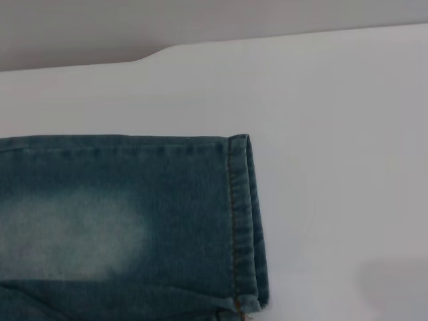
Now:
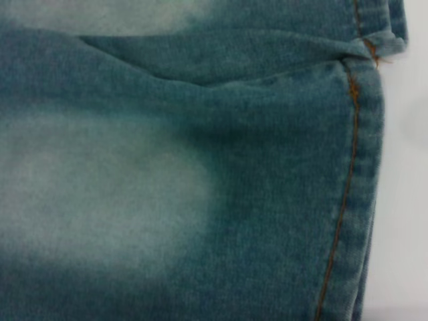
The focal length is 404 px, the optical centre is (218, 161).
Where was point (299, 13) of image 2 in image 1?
[194, 275]
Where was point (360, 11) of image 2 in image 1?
[236, 278]
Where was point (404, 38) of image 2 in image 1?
[267, 303]
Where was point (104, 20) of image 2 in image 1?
[39, 266]
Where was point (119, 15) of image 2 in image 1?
[52, 263]
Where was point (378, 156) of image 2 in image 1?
out of view
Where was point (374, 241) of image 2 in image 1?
out of view
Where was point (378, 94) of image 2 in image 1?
out of view
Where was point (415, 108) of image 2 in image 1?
out of view
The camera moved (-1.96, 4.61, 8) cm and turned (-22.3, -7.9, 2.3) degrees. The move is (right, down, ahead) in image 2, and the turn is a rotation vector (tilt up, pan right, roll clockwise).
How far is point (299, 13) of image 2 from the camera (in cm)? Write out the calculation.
Match in image 1: (194, 275)
Lens distortion: small
Corrected for the turn = (194, 275) rotated by (22.3, 7.9, -2.3) degrees = (252, 114)
Disparity in y = 114 − 13 = 101 px
Pixels from centre = 114 − 161 = -47 px
Depth = (focal length × move down − pixels from centre × move ahead) / disparity = (404 × 4.61 − (-47) × 8) / 101 = (1862.44 − (-376)) / 101 = 2238.44 / 101 = 22.2 cm
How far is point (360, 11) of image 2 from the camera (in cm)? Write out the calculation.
Match in image 1: (236, 278)
Lens distortion: small
Corrected for the turn = (236, 278) rotated by (22.3, 7.9, -2.3) degrees = (293, 116)
Disparity in y = 116 − 11 = 105 px
Pixels from centre = 116 − 161 = -45 px
Depth = (focal length × move down − pixels from centre × move ahead) / disparity = (404 × 4.61 − (-45) × 8) / 105 = (1862.44 − (-360)) / 105 = 2222.44 / 105 = 21.2 cm
